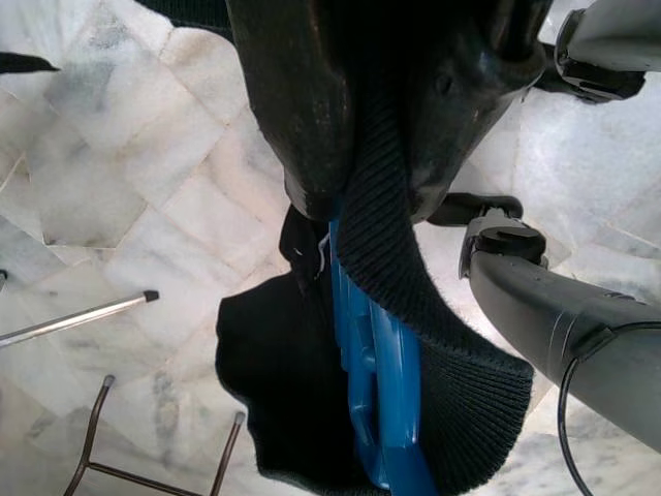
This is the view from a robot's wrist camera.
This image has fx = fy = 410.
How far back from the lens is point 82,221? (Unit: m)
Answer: approximately 0.993 m
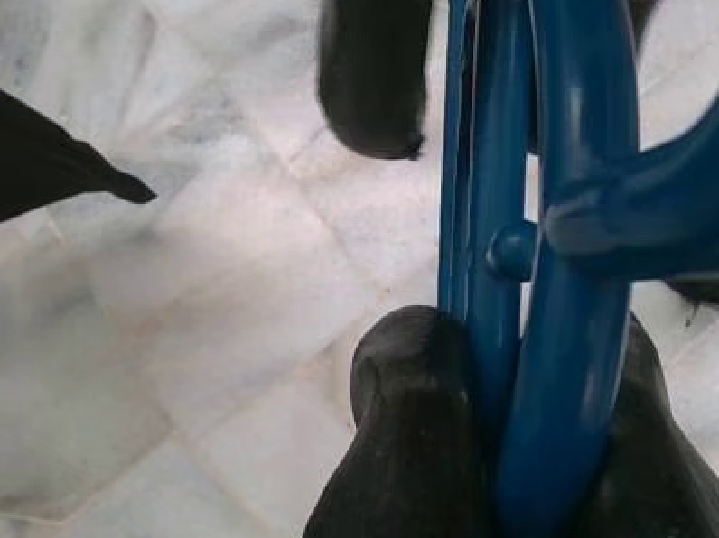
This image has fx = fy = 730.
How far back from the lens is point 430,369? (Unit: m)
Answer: approximately 0.073 m
